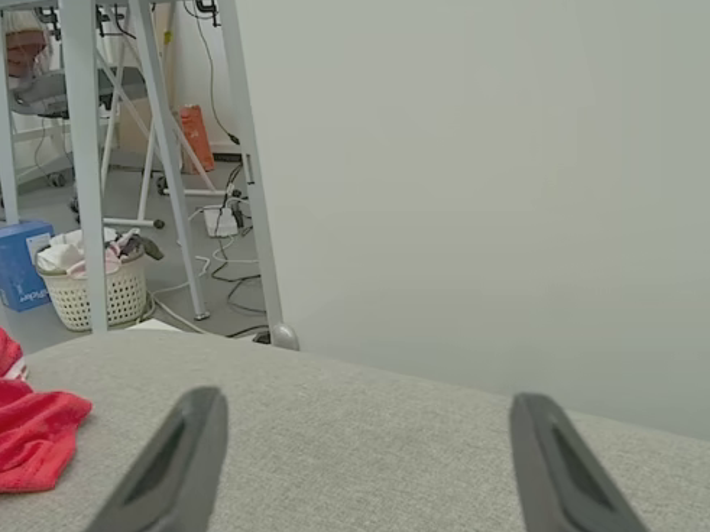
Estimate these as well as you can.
### How far away from the viewer does the spot at pixel (249, 438) sit (cm)? Reply in plain English.
Maybe 41cm.

### Which has more distance from the camera: the spot at pixel (120, 378) or the spot at pixel (203, 437)? Reply in plain English.
The spot at pixel (120, 378) is the more distant one.

### Next, the distance between the spot at pixel (337, 187) and the spot at pixel (203, 437). Report lengths in cm. Reply in plain English.
About 68cm, straight-line.

### Could you estimate how far the spot at pixel (670, 22) is from the camera (cm)? Reply in plain English.
Estimated at 53cm.

### Need the camera-distance difference: the spot at pixel (337, 187) minus the spot at pixel (331, 382). Report lengths in cm. Reply in plain English.
28cm behind.

### Need depth of the spot at pixel (645, 86) from the camera. Report lengths in cm. Reply in plain English.
Somewhere near 55cm.

### I'm wondering how far the spot at pixel (120, 378) is from the spot at pixel (249, 438). Report lengths in cm. Reply in plain English.
My estimate is 16cm.

